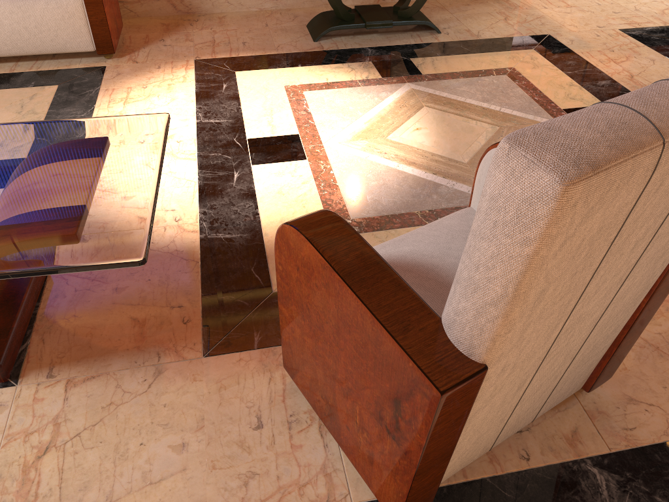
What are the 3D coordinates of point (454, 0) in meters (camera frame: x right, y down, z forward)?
(0.91, -1.72, 4.39)

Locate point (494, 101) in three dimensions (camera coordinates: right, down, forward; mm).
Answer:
(833, -655, 3008)

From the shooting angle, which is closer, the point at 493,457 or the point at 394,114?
the point at 493,457

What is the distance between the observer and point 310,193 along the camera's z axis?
91.7 inches

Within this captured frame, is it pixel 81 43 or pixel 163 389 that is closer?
pixel 163 389

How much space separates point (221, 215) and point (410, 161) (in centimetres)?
87

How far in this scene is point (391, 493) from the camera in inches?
47.5

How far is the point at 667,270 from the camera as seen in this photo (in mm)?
1203

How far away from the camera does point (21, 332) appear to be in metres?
1.71

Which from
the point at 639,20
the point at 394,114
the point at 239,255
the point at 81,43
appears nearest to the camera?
the point at 239,255

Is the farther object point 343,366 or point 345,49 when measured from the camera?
point 345,49

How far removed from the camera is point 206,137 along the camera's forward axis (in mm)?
2696

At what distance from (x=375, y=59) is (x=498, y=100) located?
825 mm

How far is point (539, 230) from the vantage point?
2.40 feet

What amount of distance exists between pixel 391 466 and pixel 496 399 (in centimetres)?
25

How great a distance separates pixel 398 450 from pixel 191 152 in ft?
6.03

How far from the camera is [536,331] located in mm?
956

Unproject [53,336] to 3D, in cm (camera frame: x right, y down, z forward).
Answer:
(-84, 33, 173)

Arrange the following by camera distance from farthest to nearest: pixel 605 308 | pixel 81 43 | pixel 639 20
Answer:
pixel 639 20 → pixel 81 43 → pixel 605 308

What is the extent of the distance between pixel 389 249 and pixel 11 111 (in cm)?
235

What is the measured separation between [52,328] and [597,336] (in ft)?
4.95

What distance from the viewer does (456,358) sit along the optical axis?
37.2 inches

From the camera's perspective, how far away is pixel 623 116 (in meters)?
0.77
